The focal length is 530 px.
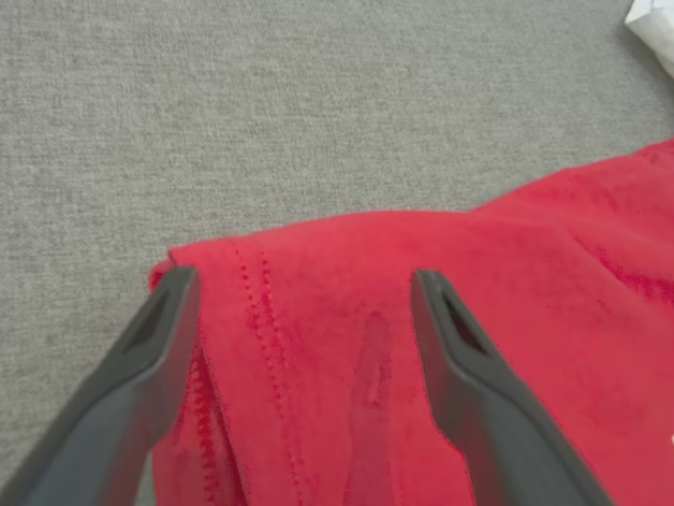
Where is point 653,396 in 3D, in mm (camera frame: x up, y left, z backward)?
(-47, -103, -178)

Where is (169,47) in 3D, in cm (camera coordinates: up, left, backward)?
(6.6, 5.4, -16.4)

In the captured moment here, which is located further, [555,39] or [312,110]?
[555,39]

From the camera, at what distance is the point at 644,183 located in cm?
22.0

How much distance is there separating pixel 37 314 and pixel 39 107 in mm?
60

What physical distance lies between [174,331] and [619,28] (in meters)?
0.287

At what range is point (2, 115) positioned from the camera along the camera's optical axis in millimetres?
134

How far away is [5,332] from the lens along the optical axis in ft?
0.373

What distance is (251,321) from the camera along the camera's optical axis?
0.129 metres

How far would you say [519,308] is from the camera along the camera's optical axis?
0.551 feet

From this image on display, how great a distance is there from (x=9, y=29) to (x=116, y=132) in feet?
0.154

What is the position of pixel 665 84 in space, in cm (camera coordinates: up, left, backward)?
(8.3, -16.1, -26.8)

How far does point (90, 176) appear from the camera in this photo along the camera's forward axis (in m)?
0.136

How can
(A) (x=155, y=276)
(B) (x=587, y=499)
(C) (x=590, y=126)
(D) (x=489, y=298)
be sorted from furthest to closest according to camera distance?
1. (C) (x=590, y=126)
2. (D) (x=489, y=298)
3. (A) (x=155, y=276)
4. (B) (x=587, y=499)

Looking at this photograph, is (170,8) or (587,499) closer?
(587,499)

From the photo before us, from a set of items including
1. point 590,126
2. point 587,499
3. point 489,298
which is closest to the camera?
point 587,499

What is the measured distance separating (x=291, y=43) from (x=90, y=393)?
149mm

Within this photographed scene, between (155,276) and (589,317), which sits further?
(589,317)

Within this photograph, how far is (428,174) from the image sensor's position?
182 mm

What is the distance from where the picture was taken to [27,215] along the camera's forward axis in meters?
0.126

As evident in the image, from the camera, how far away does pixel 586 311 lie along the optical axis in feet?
0.580

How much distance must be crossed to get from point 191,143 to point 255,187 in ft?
0.076

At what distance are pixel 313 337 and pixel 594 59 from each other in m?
0.206
